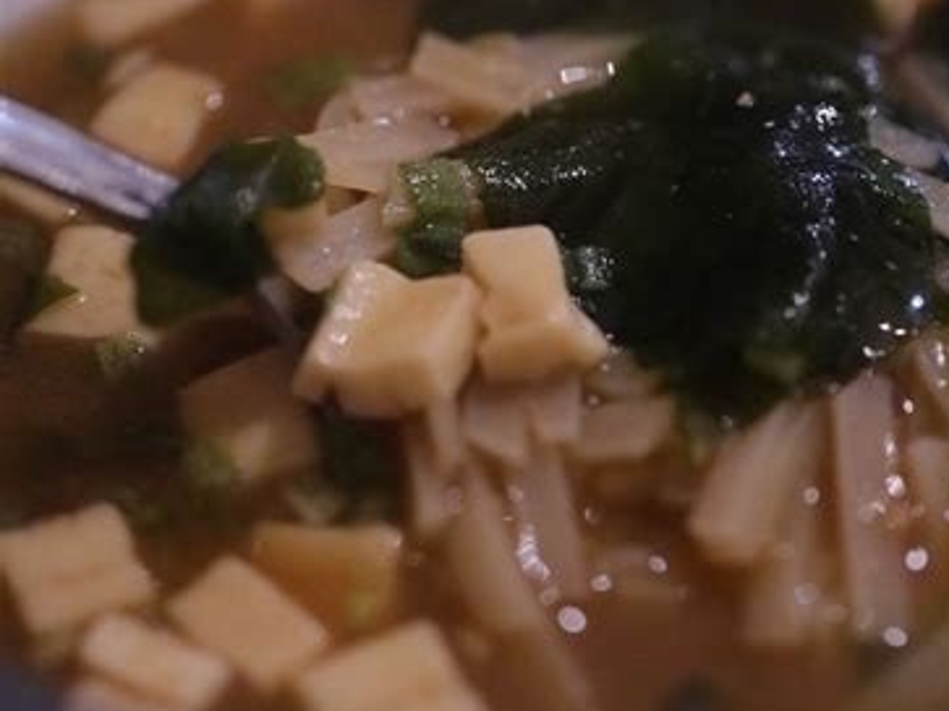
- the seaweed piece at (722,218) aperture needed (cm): 4
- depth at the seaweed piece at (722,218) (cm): 26
